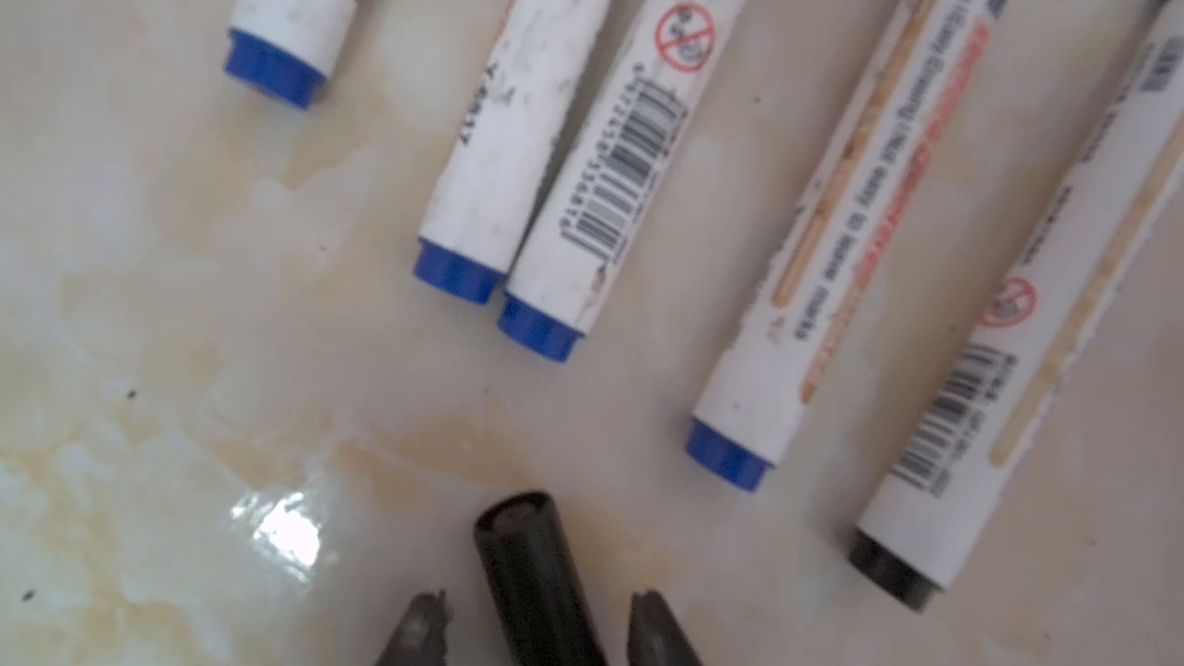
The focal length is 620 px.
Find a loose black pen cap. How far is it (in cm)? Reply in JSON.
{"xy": [547, 640], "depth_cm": 9.1}
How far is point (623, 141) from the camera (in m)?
0.086
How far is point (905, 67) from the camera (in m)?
0.092
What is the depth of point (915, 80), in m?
0.091
